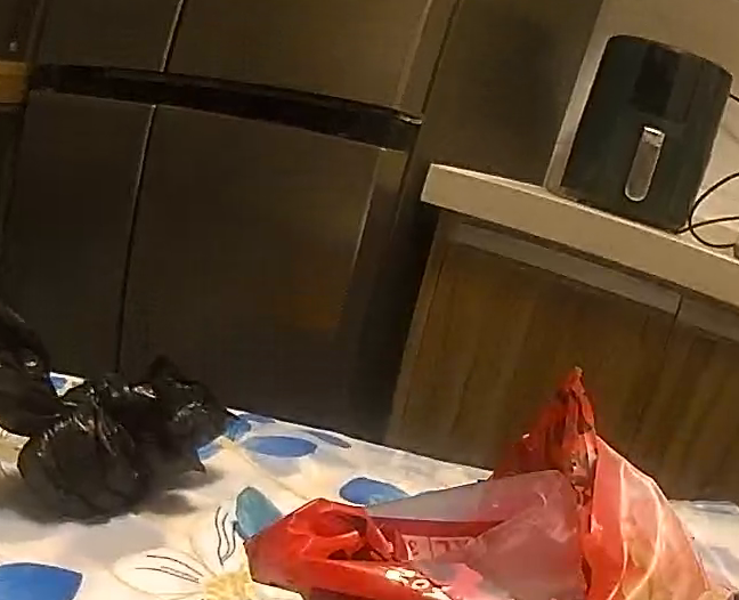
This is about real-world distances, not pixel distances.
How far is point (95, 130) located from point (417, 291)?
21.28 inches

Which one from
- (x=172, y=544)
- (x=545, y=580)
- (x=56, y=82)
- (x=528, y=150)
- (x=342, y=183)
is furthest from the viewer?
(x=528, y=150)

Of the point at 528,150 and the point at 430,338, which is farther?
the point at 528,150

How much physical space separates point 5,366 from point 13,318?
0.060 ft

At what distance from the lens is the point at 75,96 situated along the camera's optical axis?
3.271 feet

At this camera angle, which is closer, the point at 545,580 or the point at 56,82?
the point at 545,580

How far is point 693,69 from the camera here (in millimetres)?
1027

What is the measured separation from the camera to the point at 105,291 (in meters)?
0.99

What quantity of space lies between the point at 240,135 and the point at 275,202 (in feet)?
0.34

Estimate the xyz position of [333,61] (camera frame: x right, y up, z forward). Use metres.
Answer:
(-0.052, 0.276, 0.787)

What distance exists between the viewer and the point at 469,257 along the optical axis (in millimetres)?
878

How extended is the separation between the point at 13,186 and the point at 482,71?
77.5cm

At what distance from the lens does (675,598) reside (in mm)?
118

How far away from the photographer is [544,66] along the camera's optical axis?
1.12m

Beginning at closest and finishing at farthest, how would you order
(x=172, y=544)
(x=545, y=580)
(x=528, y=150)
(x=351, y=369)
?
1. (x=545, y=580)
2. (x=172, y=544)
3. (x=351, y=369)
4. (x=528, y=150)

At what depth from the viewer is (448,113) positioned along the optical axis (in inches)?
34.57

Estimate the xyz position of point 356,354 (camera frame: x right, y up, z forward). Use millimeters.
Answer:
(-16, -66, 876)

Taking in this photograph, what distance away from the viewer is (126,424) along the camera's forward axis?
0.913ft

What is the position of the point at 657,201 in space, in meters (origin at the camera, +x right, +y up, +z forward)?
(0.436, 0.167, 1.032)

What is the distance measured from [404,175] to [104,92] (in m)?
0.49

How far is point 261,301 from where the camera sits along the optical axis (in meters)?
0.86

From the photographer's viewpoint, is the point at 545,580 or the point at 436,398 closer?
the point at 545,580

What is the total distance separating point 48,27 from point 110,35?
18.2cm
